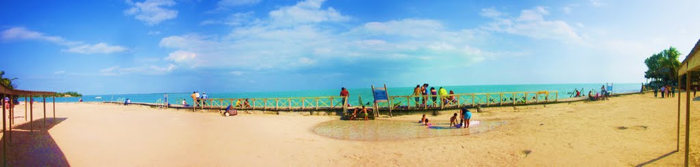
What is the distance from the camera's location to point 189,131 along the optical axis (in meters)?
13.7

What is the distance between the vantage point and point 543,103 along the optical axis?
24.0 meters

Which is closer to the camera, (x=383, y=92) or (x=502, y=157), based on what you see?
(x=502, y=157)

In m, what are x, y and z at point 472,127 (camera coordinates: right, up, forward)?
(5.44, -1.96, 14.48)

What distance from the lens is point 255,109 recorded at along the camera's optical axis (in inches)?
939

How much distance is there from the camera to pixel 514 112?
20859 mm

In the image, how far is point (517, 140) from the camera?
1059 centimetres

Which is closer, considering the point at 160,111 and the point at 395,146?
the point at 395,146

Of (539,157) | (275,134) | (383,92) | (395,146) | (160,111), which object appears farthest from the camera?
(160,111)

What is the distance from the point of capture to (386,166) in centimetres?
806

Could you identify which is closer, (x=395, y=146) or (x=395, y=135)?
(x=395, y=146)

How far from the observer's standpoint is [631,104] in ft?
64.6

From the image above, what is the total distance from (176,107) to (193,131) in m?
17.4

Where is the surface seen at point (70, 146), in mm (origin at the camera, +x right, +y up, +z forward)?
(-8684, -1945, 10148)

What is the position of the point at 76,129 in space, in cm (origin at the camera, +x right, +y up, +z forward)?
(-1171, -197, 1395)

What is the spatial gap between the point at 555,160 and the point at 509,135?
3.95 m

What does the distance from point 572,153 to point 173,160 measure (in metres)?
10.3

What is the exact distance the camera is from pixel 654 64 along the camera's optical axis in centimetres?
5578

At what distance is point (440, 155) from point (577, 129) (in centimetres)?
654

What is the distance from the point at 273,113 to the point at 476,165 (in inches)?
695

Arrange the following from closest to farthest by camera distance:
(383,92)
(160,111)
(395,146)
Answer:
1. (395,146)
2. (383,92)
3. (160,111)

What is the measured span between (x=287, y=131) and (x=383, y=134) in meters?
4.20

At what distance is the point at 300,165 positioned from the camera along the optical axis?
26.6 feet
